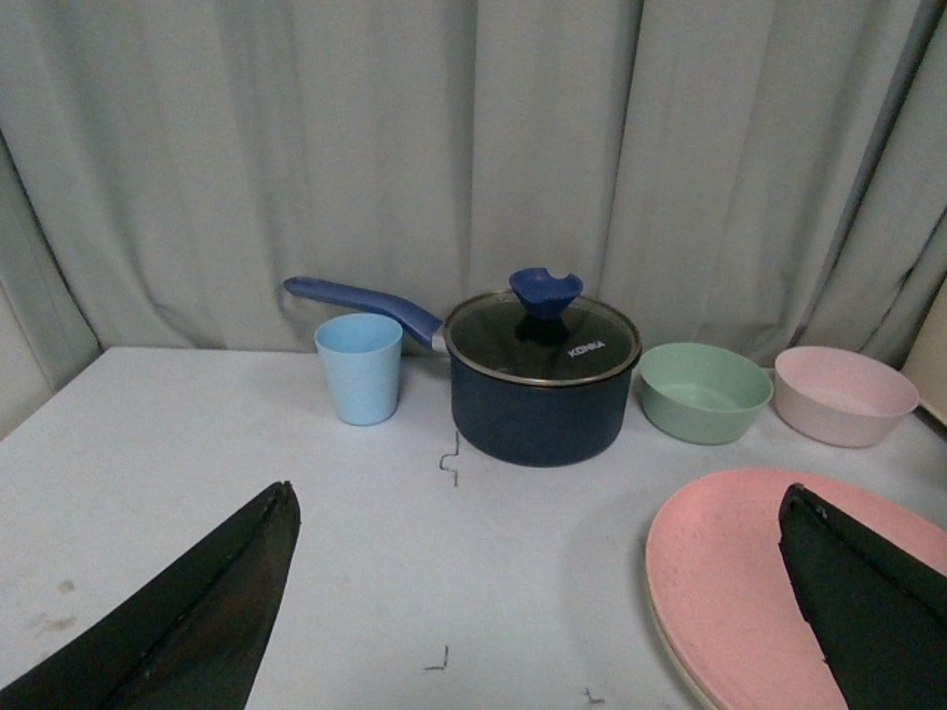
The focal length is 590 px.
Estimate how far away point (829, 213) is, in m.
0.530
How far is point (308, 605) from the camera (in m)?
0.380
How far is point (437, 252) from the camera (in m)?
0.559
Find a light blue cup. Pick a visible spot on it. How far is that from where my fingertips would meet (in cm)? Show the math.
Where the fingertips would meet: at (524, 488), depth ≈ 10.2 cm
Light blue cup: at (370, 339), depth ≈ 55.6 cm
Forward = object depth - fingertip depth = 55.6 - 10.2 = 45.4 cm
Right of the fingertips ≈ -10.5 cm
Down from the fingertips ≈ -4.4 cm
Distance = sqrt(forward^2 + right^2 + down^2) = sqrt(45.4^2 + (-10.5)^2 + (-4.4)^2) = 46.8 cm
